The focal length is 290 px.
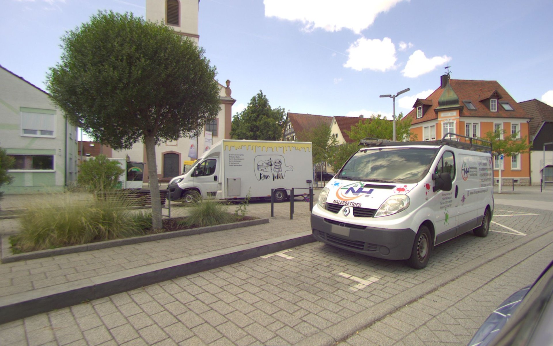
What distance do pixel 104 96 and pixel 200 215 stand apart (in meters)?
3.26

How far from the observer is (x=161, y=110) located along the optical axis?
6224 mm

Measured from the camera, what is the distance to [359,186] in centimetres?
479

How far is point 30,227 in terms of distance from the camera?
180 inches

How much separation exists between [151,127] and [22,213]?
2657 millimetres

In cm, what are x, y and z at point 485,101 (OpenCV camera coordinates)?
(2525, -778, 3398)

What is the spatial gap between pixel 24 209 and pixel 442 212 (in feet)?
23.1

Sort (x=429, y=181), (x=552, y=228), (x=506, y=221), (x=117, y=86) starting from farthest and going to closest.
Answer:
(x=506, y=221) → (x=552, y=228) → (x=117, y=86) → (x=429, y=181)

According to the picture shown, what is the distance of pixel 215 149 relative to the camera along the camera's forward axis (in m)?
12.3

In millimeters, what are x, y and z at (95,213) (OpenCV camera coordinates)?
(-3256, 767, 5241)

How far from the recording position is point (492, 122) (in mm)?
32397

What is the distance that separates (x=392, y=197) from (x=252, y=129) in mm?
36838

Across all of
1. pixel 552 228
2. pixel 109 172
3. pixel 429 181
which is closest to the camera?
pixel 429 181

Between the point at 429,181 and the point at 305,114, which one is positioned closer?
the point at 429,181

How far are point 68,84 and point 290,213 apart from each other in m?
5.91

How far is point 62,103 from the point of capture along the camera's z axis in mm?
5147

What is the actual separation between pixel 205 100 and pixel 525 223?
9.35 m

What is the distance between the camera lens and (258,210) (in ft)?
33.0

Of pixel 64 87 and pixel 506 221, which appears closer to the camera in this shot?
pixel 64 87

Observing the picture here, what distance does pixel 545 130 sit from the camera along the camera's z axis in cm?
3302

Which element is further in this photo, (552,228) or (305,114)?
(305,114)

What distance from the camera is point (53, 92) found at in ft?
16.6

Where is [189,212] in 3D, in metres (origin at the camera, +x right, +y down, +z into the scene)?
(-2.02, 1.01, 6.95)
